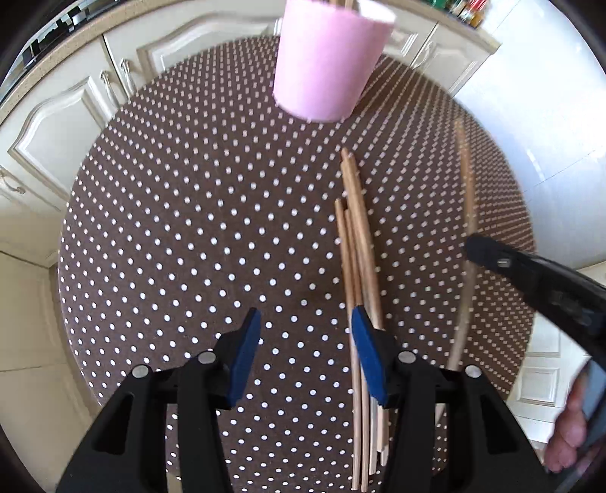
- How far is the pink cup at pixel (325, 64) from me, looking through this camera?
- The pink cup at pixel (325, 64) sits 12.2 cm from the camera.
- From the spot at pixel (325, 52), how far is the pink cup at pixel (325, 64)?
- The segment joining the spot at pixel (325, 52) and the pink cup at pixel (325, 64) has a length of 1.0 cm.
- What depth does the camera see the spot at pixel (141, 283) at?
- The distance from the camera to the spot at pixel (141, 283) is 12.6 cm.
